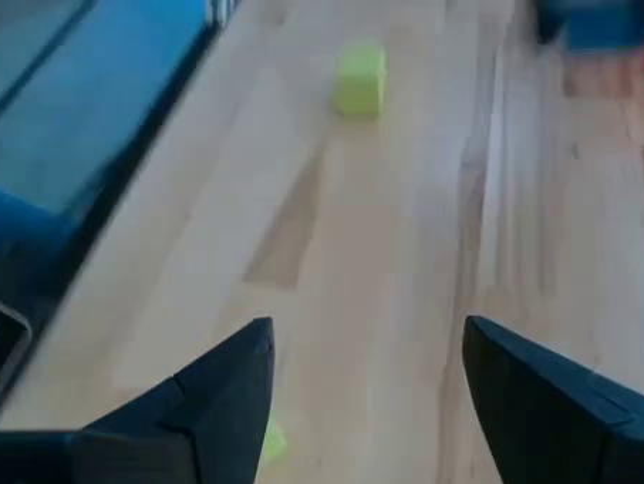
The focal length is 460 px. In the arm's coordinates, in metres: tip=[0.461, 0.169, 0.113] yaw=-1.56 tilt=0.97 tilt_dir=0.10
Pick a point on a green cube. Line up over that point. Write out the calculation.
Green cube: at (360, 77)
Going straight down, the gripper lands at: (389, 447)
Error right in the picture ≈ -0.002 m
Error up in the picture ≈ 0.215 m
Picture right, in the arm's axes = (cos(yaw), sin(yaw)) = (cos(-1.56), sin(-1.56)) = (0.011, -1.000)
Picture up, in the arm's axes = (-sin(yaw), cos(yaw)) = (1.000, 0.011)
Move = error right * picture right + error up * picture up = -0.002 * (0.011, -1.000) + 0.215 * (1.000, 0.011) = (0.215, 0.004) m
Target = tip + move = (0.461, 0.169) + (0.215, 0.004) = (0.676, 0.173) m
Length of the move = sqrt(0.215^2 + 0.004^2) = 0.215 m
Lined up already (within 0.02 m)? 0.215 >= 0.02, so no
